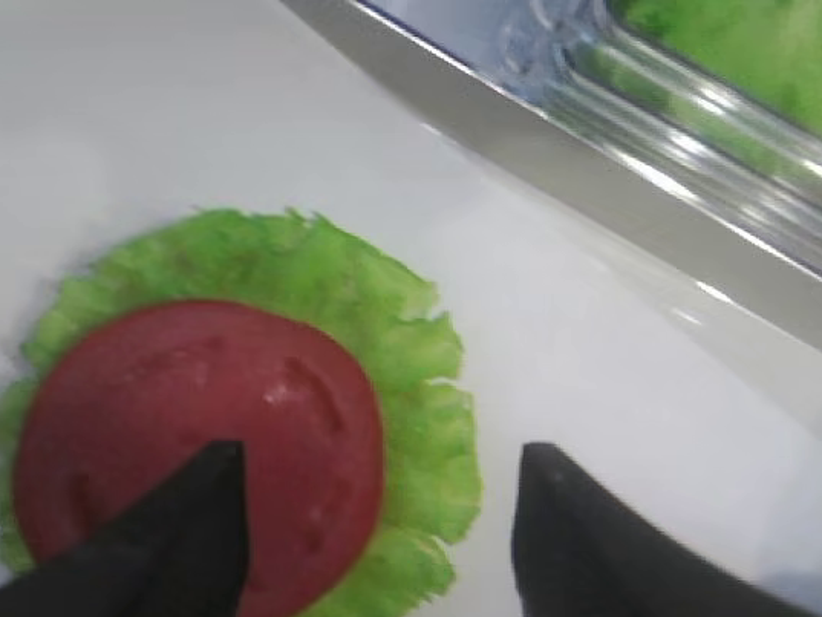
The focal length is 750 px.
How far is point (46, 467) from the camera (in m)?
0.170
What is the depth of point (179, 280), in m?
0.183
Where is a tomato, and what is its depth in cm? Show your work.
Position in the image: (185, 429)
Edges: (39, 391), (374, 521)
Span in pixels = √((374 - 39)² + (521 - 391)²) = 359 px
True span ≈ 8.4 cm
Depth = focal length · true span / span in pixels = 750 · 8.4 / 359 = 17.5 cm
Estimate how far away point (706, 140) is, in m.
0.182
